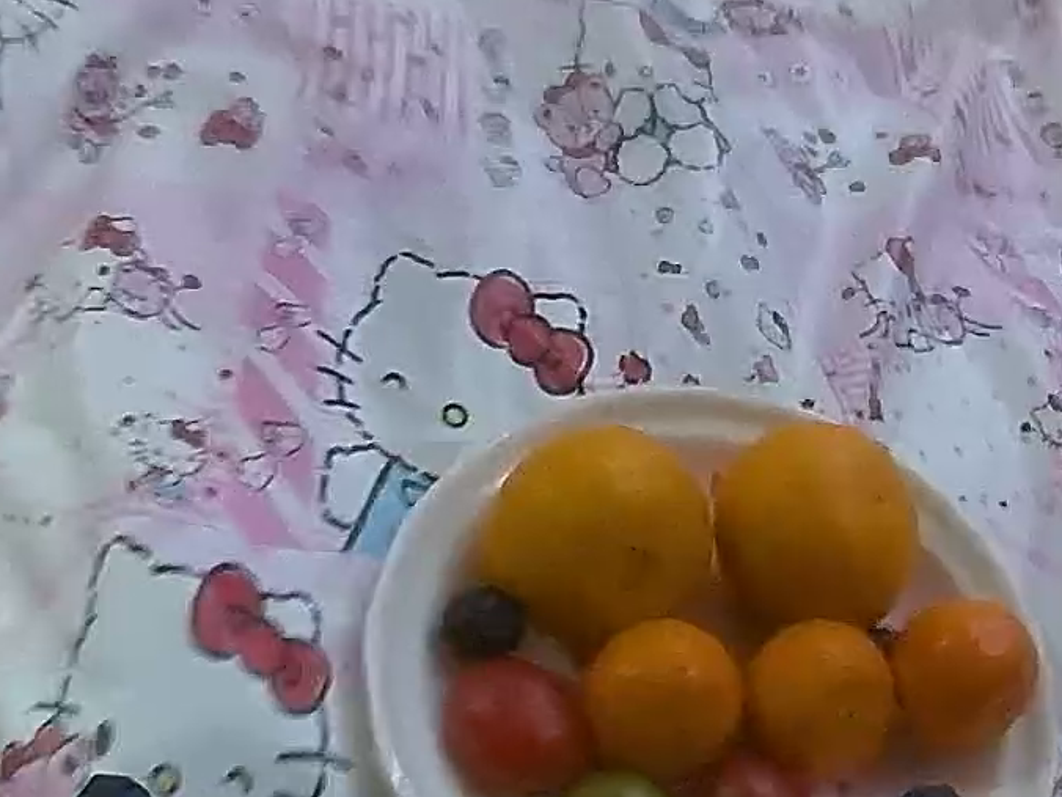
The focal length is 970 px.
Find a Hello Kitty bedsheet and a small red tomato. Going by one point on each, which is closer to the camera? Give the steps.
Hello Kitty bedsheet: pixel (412, 118), depth ≈ 40.4 cm
Small red tomato: pixel (516, 736), depth ≈ 23.7 cm
Depths: 23.7 < 40.4
Answer: small red tomato
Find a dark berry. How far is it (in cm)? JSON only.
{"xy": [481, 621], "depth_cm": 25.5}
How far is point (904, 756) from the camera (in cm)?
26.3
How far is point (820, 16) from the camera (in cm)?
47.1
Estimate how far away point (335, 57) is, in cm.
40.9
